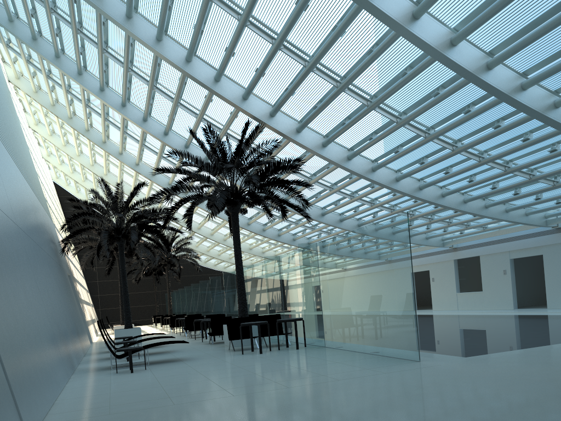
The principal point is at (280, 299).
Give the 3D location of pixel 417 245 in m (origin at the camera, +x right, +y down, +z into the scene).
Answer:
(7.48, -2.93, 26.14)

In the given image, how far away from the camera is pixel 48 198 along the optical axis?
24.8 metres

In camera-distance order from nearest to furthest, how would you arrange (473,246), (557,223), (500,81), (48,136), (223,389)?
1. (223,389)
2. (500,81)
3. (557,223)
4. (473,246)
5. (48,136)

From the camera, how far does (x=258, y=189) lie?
46.8 feet

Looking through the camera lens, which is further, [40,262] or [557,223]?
[557,223]

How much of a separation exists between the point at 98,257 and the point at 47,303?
1057 centimetres

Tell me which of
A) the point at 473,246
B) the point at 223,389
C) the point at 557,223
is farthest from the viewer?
the point at 473,246

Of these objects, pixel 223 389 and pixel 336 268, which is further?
pixel 336 268

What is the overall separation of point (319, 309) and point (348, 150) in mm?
6568

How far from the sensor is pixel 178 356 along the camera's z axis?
42.3 feet

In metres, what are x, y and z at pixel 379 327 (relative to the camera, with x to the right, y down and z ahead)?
(1.99, 0.56, 9.54)

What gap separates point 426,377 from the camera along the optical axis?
6.83 m

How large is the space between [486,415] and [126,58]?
15.8 metres

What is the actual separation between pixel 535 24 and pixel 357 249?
5.30m

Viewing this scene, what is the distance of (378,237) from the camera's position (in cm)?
933

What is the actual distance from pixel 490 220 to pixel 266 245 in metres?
16.4

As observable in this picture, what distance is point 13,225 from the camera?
9146mm

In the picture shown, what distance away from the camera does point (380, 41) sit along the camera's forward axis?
10734 mm

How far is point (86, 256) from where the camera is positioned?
2376cm

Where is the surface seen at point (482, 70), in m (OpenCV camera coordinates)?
(4.14, -4.68, 9.79)

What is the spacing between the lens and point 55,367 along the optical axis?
857 cm

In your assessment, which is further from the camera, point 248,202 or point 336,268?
point 248,202

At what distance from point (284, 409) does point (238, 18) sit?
1001 centimetres
